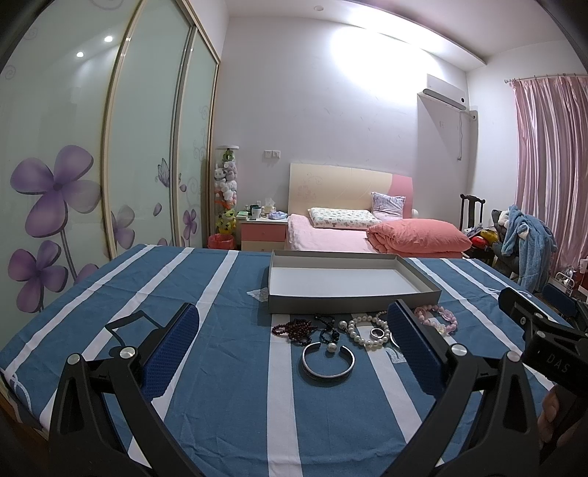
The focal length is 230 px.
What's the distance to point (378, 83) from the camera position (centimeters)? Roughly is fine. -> 215 cm.
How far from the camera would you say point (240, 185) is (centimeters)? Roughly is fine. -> 241 cm.
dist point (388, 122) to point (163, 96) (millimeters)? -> 2386 mm.
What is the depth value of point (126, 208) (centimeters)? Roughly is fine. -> 97 cm.
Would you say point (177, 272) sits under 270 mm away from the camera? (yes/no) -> No.
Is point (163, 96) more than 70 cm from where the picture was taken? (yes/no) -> Yes.
